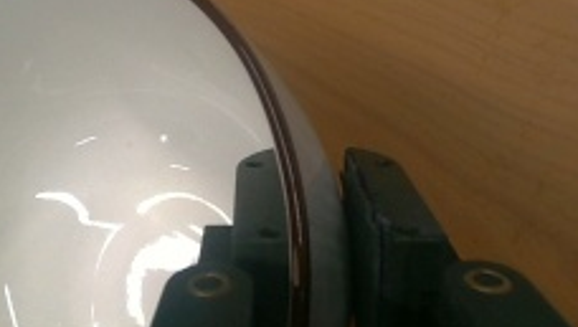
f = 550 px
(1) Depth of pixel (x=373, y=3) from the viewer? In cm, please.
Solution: 18.0
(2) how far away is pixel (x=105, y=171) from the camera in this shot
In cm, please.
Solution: 16.3
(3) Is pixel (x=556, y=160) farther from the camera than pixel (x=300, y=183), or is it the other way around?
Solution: pixel (x=556, y=160)
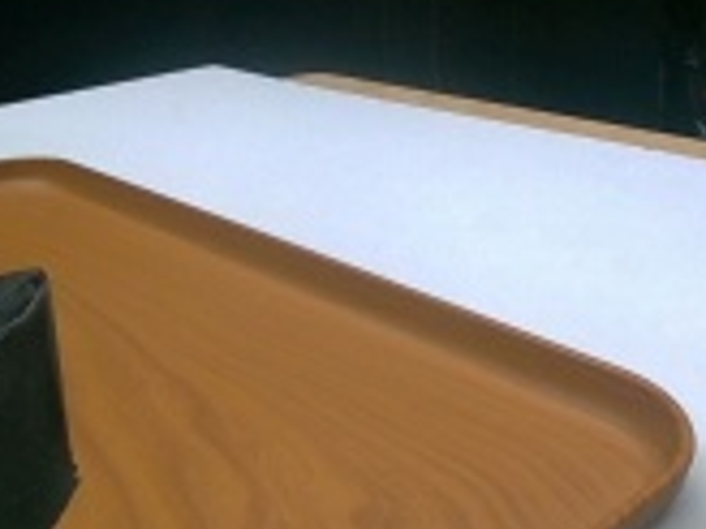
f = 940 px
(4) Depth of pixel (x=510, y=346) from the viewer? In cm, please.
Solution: 26.4
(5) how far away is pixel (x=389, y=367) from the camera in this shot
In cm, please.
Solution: 27.5
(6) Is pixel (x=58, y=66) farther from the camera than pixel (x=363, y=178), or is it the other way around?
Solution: pixel (x=58, y=66)
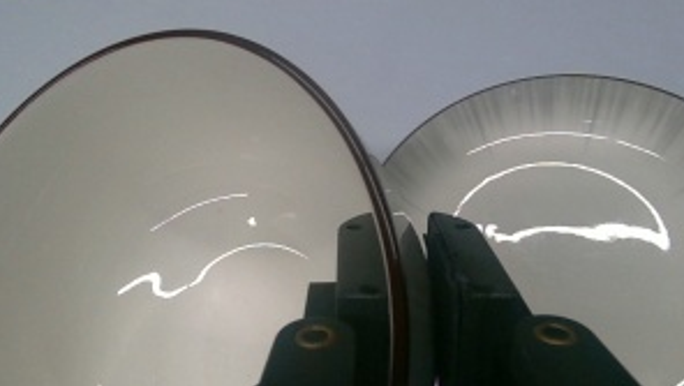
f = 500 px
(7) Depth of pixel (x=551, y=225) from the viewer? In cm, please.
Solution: 23.2
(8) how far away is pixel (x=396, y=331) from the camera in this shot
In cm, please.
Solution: 7.0
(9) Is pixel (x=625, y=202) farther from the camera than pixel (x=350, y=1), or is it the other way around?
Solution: pixel (x=350, y=1)
